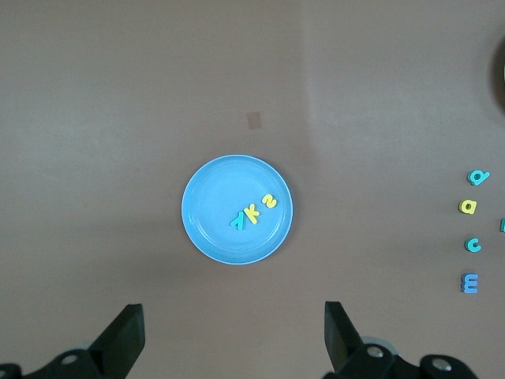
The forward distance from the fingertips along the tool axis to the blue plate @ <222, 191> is 40 cm.
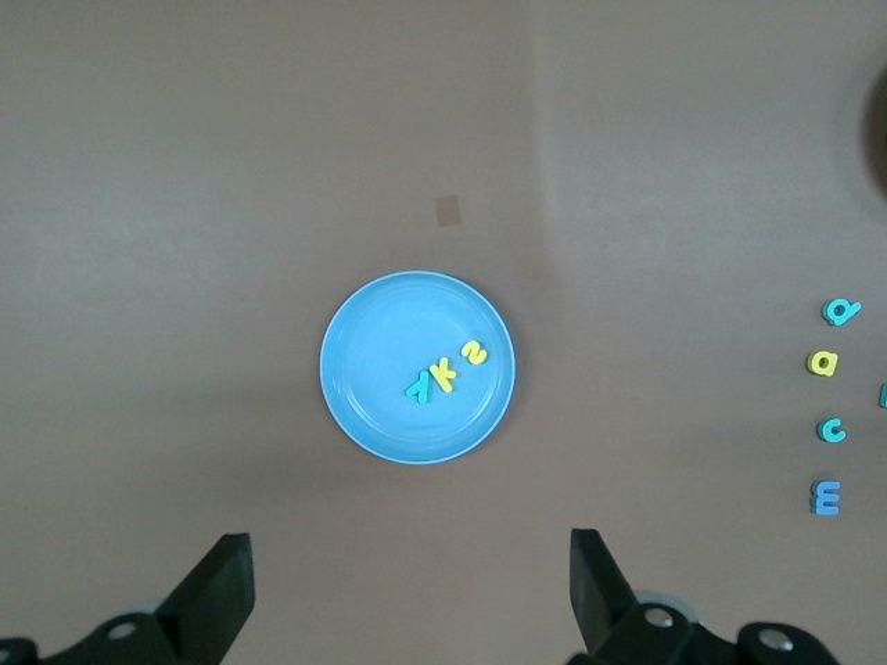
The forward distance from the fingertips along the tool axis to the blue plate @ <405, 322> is 40 cm.
